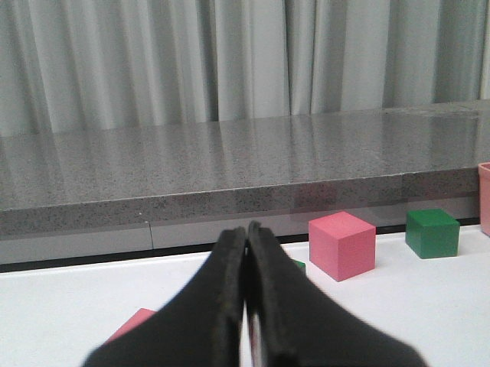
width of the red cube at pixel (342, 240) in scene: 82mm
line length the green cube at pixel (432, 231) to the red cube at pixel (342, 240): 131mm
